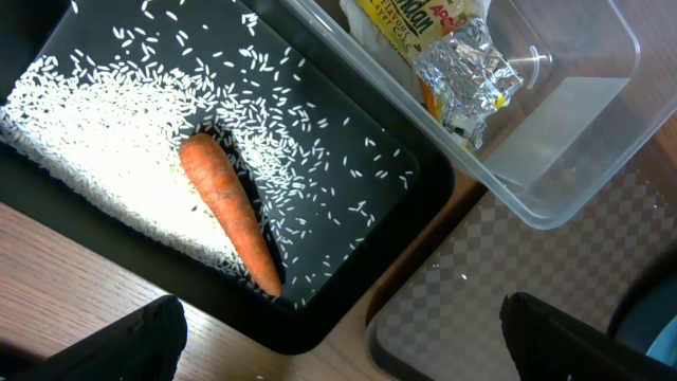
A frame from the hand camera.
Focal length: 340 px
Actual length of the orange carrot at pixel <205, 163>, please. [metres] 0.133 m.
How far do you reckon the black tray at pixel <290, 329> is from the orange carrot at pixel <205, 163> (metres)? 0.154 m.
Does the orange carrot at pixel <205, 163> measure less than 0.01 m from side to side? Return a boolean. False
